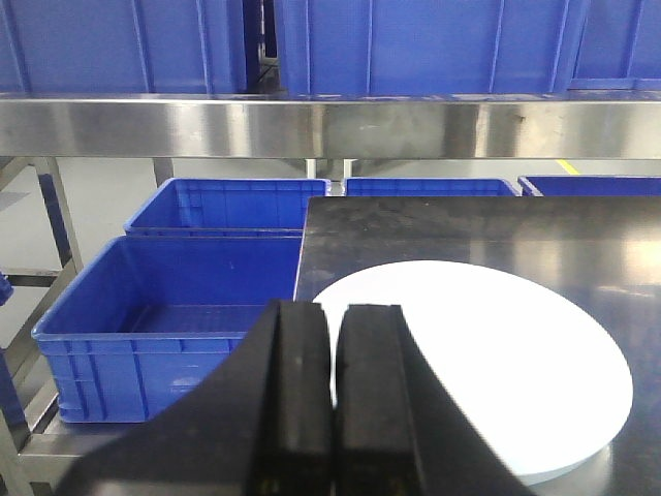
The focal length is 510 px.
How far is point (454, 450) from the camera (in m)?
0.07
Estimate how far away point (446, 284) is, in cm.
37.7
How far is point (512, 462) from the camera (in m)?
0.23
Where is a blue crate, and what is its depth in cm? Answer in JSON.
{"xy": [159, 309], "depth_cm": 108.1}
